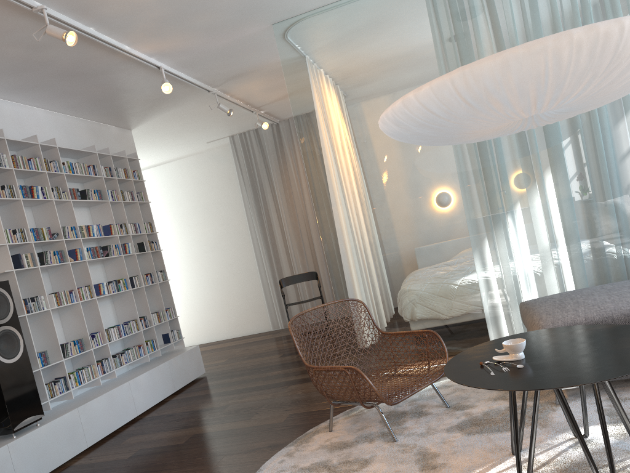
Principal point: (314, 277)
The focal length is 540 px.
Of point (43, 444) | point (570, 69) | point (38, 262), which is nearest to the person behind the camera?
point (570, 69)

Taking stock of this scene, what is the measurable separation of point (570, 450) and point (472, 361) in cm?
56

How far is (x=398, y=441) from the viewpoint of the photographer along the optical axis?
282 centimetres

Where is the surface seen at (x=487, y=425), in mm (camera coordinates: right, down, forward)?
(874, 748, 2756)

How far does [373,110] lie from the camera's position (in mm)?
4001

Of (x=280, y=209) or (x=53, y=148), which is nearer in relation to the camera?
(x=53, y=148)

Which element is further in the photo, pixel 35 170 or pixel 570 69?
pixel 35 170

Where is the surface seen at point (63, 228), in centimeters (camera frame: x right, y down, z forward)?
(-205, -39, 442)

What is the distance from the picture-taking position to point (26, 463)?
346 cm

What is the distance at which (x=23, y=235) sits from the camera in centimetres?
401

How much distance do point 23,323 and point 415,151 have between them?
121 inches

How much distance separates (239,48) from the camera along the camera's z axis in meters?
4.43

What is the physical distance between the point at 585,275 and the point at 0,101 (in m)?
4.63

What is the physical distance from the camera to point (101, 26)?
3.53 m

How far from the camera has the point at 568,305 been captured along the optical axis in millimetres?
3112

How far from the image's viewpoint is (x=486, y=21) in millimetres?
3736

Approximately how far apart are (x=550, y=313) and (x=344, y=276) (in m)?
1.61

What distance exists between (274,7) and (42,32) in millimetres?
1535

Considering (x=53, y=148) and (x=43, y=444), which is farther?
(x=53, y=148)

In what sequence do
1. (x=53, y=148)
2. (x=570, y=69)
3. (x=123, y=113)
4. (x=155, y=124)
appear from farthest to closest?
(x=155, y=124)
(x=123, y=113)
(x=53, y=148)
(x=570, y=69)

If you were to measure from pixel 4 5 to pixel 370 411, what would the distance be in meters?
3.16

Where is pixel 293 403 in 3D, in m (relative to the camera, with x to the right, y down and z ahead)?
(-0.16, 0.92, 4.00)

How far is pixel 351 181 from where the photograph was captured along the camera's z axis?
4103 mm
